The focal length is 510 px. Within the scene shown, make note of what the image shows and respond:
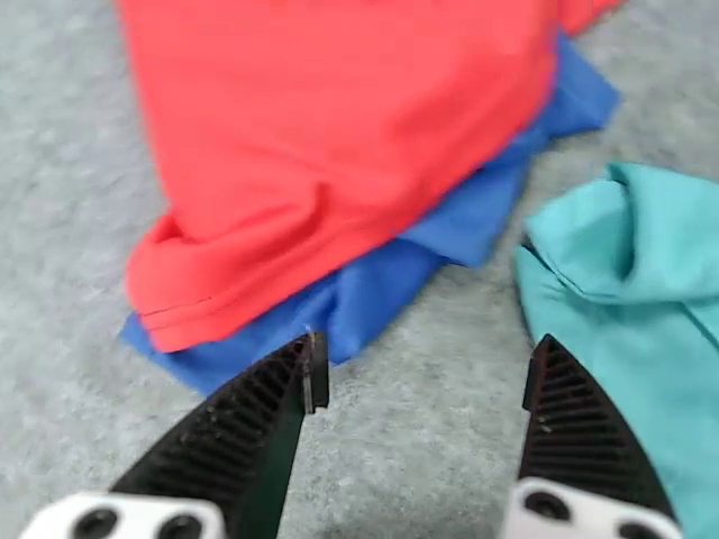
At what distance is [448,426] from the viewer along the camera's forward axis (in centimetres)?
23.9

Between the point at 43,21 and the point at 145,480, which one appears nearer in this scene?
the point at 145,480

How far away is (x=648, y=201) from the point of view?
0.220 metres

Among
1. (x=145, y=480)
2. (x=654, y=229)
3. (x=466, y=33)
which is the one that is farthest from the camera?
(x=654, y=229)

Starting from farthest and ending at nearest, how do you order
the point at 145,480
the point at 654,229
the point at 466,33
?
the point at 654,229 → the point at 466,33 → the point at 145,480

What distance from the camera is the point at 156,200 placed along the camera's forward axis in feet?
0.762

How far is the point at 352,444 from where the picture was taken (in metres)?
0.241

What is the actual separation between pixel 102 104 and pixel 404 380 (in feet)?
0.607

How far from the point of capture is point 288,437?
0.108 meters

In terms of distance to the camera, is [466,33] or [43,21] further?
[43,21]

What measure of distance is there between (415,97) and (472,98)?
0.069 feet

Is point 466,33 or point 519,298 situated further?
point 519,298

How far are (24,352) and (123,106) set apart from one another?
0.123 meters

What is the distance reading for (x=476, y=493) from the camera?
241 millimetres

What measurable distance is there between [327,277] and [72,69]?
0.148 m

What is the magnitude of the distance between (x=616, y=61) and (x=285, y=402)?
214 mm

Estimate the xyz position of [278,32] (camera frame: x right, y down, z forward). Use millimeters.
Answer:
(-24, -82, 182)

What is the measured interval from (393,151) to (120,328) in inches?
5.95

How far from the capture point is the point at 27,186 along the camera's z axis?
0.760 feet

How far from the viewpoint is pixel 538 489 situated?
7.5 cm

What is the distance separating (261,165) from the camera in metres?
0.186

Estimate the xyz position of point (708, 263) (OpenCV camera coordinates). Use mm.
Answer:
(156, 0, 220)

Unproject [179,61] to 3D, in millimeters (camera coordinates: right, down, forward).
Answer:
(-60, -72, 184)
